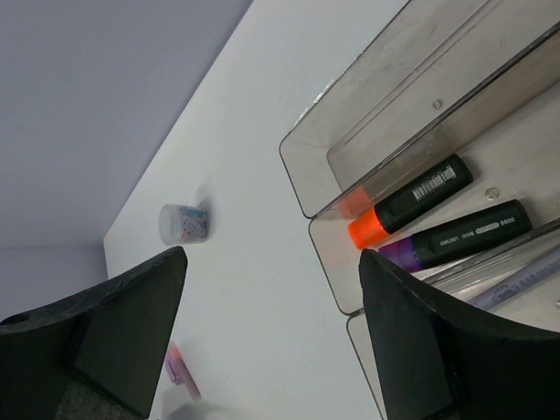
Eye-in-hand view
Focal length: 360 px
i need the depth for the surface at 507,204 approximately 221 mm
Tell me the distance from the viewpoint to the surface at 15,11. approximately 393 mm
If I'm looking through this camera, how far away is the surface at 197,74? approximately 546 mm
how far the surface at 69,143 from the surface at 93,229 approximately 363 mm
